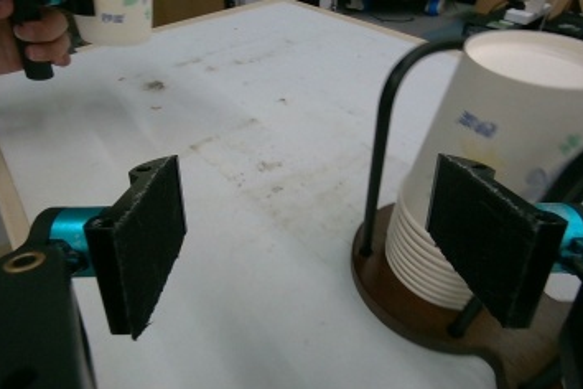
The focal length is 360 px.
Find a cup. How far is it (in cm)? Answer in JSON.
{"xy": [119, 25], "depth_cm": 27.8}
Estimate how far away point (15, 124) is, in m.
0.372
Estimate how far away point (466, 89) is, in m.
0.136
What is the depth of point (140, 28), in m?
0.288
